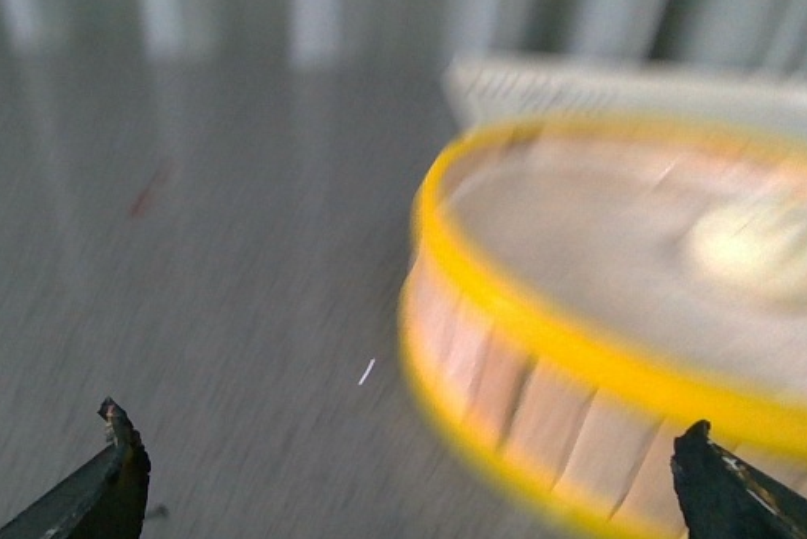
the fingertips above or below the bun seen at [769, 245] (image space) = Below
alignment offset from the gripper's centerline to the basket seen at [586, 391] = Right: 5.6 cm / down: 3.3 cm
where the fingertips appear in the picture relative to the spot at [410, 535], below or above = Above
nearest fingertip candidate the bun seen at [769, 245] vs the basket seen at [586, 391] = The basket
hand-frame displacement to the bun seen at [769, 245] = Right: 17.4 cm / down: 3.8 cm / forward: 17.4 cm
